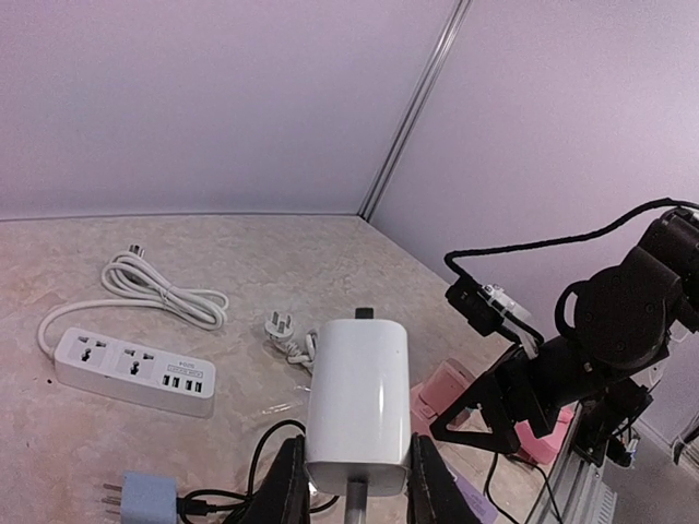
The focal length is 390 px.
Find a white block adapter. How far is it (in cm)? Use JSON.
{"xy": [357, 428], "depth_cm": 8.4}
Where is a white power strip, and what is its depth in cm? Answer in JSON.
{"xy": [95, 362], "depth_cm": 29.0}
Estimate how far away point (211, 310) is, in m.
0.422
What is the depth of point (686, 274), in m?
0.193
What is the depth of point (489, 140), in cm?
86.3
